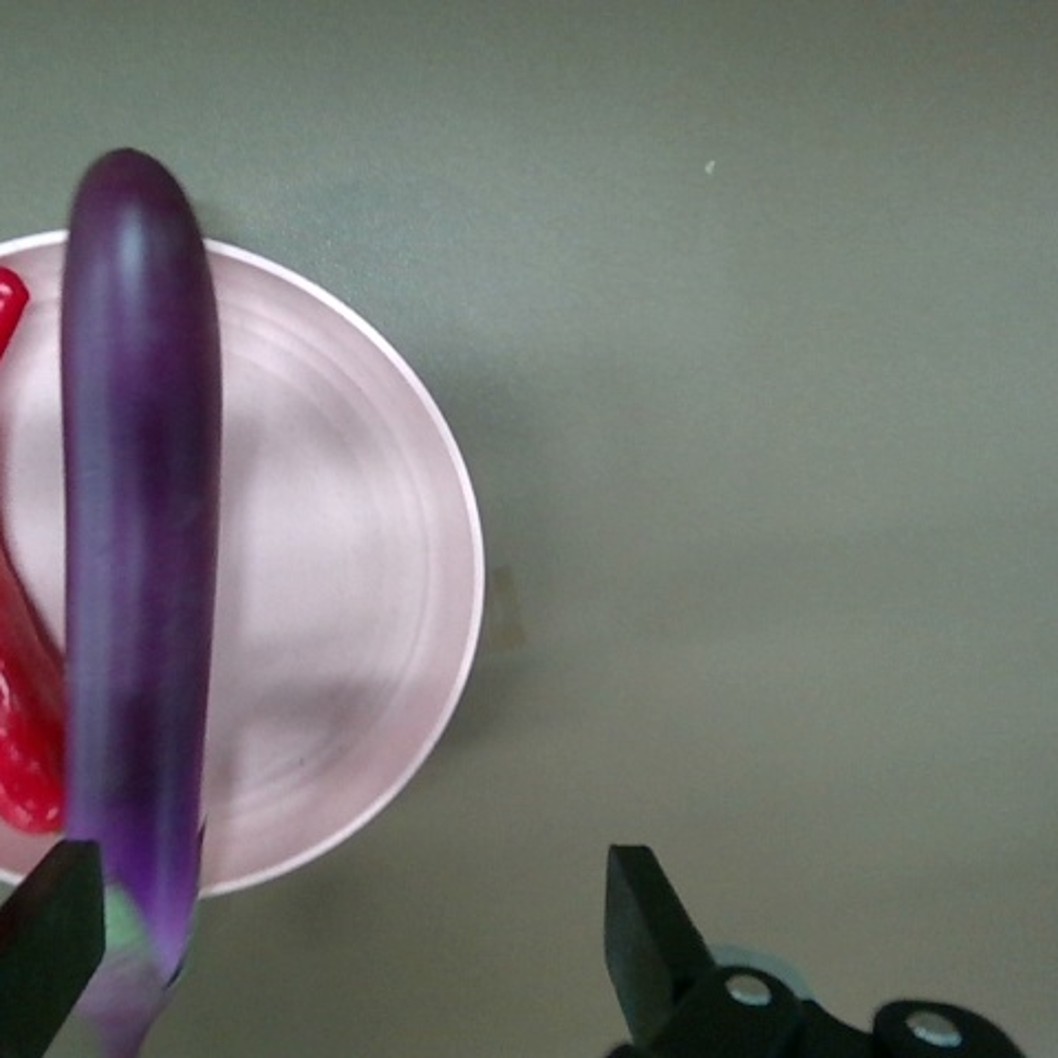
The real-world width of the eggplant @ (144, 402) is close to 0.035 m.
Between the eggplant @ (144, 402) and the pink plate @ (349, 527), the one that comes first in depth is the eggplant.
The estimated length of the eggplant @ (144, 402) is 0.199 m.
